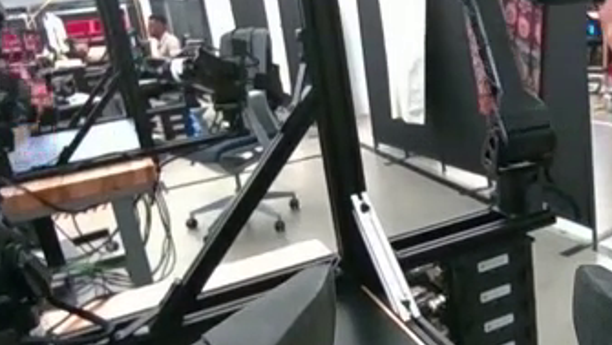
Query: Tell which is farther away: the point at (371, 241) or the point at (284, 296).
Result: point at (371, 241)
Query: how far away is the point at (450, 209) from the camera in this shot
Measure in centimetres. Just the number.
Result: 324.6
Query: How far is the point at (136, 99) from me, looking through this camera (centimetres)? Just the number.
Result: 182.9
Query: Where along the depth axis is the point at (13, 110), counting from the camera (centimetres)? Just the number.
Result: 172.4
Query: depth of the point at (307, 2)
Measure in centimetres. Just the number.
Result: 62.5
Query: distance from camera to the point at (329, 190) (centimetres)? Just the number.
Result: 67.8
